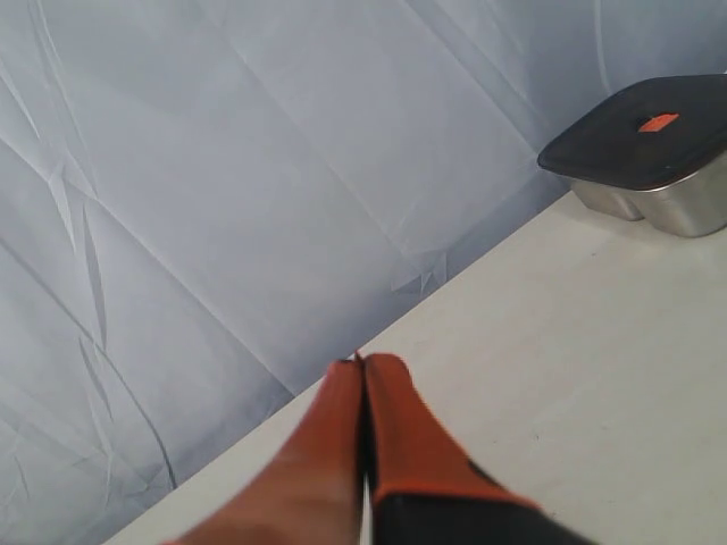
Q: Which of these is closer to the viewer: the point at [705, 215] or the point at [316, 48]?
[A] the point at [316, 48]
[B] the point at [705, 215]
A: [B]
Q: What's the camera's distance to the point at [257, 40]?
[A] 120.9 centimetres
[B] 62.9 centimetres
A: [B]
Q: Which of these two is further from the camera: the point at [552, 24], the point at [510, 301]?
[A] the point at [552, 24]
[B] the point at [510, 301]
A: [A]
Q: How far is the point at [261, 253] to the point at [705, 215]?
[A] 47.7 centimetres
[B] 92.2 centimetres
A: [A]
